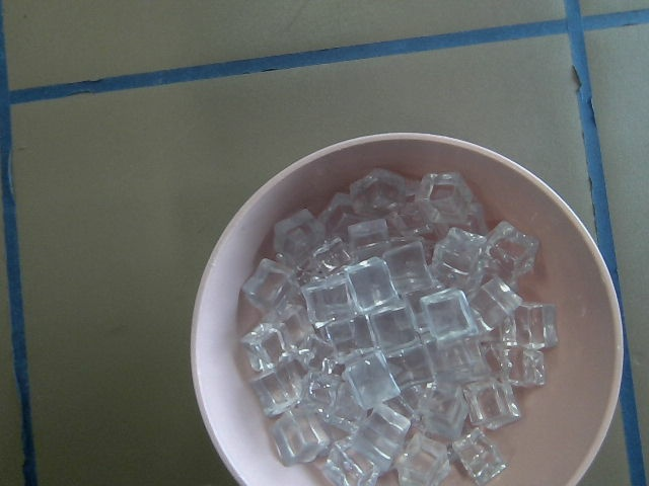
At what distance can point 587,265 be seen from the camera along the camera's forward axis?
0.741 ft

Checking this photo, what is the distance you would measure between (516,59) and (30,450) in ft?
1.41

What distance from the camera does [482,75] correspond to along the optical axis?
0.32 meters

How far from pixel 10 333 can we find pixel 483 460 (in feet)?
1.05

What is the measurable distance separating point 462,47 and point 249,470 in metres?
0.30

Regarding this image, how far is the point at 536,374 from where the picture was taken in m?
0.26

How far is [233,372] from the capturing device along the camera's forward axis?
0.26 m

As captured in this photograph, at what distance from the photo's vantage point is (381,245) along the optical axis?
0.888 ft

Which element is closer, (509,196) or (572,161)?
(509,196)

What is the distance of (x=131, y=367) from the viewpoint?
32.2cm

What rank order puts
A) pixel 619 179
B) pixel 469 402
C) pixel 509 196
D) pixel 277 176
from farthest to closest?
pixel 619 179 → pixel 469 402 → pixel 509 196 → pixel 277 176

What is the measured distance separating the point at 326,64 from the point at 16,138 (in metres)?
0.23

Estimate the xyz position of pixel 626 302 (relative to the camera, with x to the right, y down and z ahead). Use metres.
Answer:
(0.201, 0.041, 0.314)

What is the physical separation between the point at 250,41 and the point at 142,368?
240mm

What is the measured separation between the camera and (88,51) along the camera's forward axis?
33.3 cm

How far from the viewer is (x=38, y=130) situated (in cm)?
33.1

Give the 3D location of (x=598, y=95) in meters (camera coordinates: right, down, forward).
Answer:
(0.187, -0.100, 0.320)

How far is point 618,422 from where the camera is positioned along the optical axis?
12.22 inches

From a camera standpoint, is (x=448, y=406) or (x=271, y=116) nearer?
(x=448, y=406)

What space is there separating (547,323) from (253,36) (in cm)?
26.7

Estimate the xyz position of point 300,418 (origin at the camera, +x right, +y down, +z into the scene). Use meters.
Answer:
(-0.014, 0.100, 0.265)

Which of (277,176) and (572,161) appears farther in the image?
(572,161)

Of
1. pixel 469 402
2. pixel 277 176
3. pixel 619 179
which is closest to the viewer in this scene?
pixel 277 176
